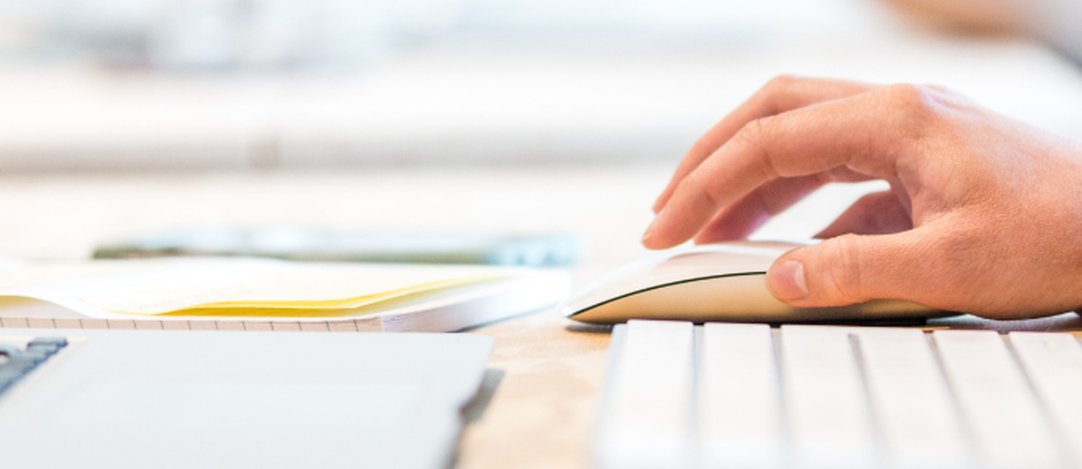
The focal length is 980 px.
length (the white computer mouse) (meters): 0.108
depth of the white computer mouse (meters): 0.274
